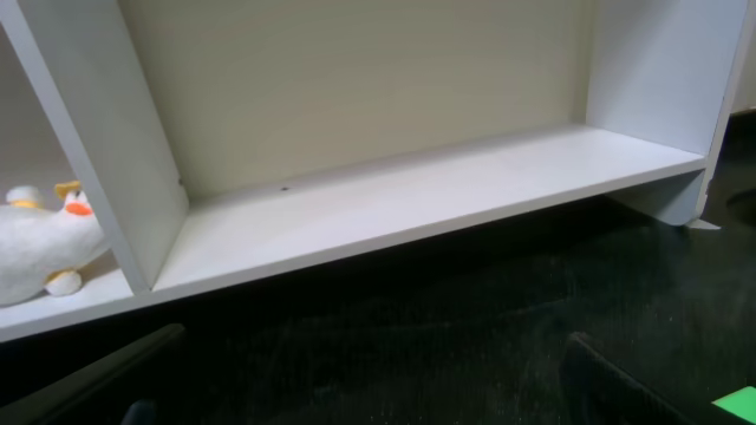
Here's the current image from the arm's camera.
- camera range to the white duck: 293 millimeters
